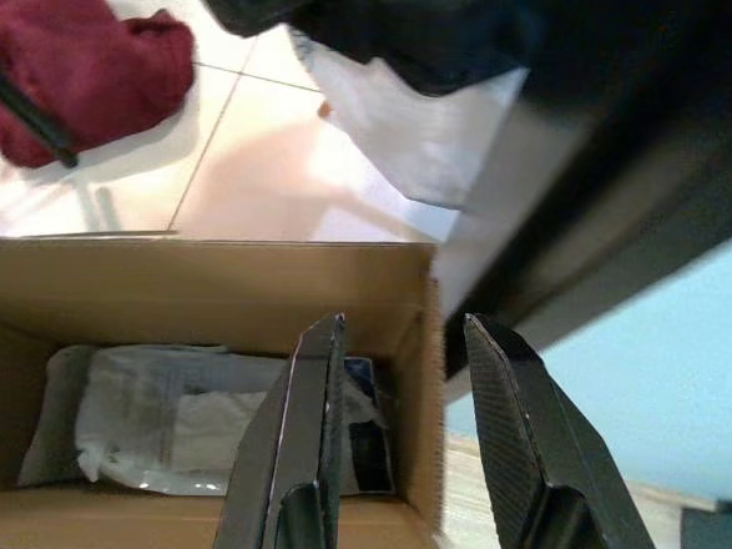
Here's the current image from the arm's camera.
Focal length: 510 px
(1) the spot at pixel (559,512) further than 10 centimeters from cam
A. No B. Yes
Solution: A. No
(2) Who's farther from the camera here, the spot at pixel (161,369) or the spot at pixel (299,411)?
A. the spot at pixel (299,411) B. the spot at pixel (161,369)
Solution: B. the spot at pixel (161,369)
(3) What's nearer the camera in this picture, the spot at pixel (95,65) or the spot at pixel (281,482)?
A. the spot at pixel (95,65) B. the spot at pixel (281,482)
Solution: B. the spot at pixel (281,482)
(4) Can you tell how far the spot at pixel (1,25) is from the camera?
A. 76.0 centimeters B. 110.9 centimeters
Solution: A. 76.0 centimeters
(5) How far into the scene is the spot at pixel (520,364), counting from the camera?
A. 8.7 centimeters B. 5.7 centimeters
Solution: A. 8.7 centimeters
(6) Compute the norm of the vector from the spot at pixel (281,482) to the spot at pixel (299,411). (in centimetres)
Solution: 1.2 centimeters
